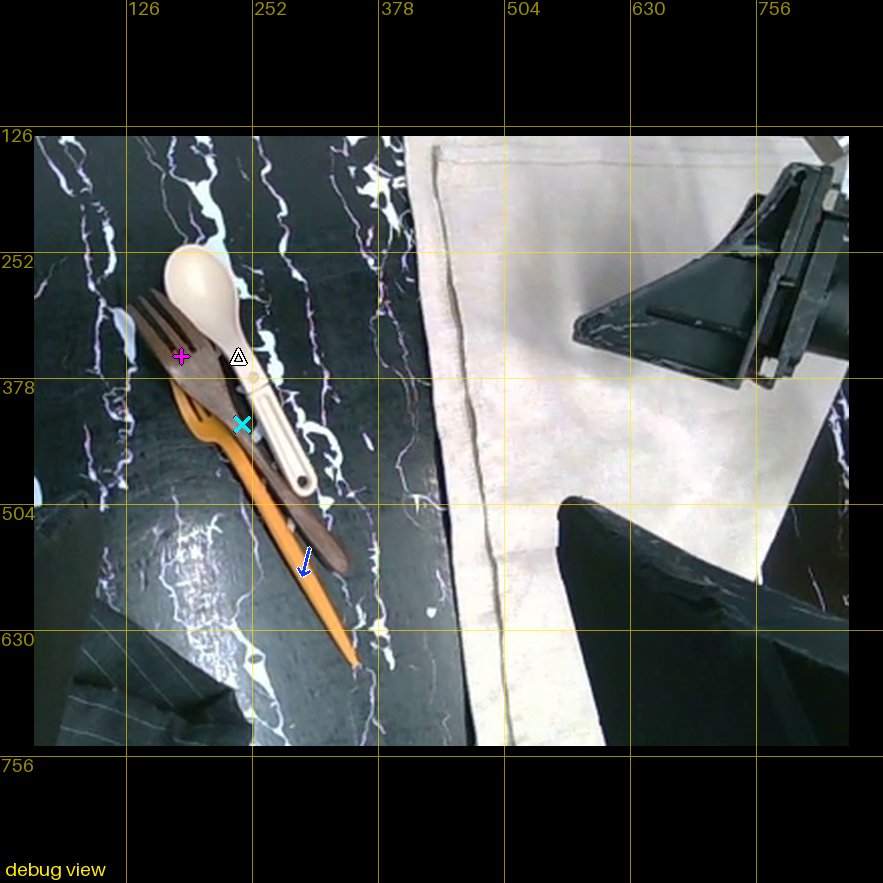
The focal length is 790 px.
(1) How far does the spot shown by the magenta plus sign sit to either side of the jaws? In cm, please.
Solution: 7.4 left
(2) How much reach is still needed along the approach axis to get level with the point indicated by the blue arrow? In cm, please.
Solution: 10.5
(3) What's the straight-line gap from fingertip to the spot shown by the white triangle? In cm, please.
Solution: 23.8
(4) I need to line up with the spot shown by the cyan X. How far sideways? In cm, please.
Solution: 4.8 left
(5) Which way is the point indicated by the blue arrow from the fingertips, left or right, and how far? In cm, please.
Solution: 1.9 left
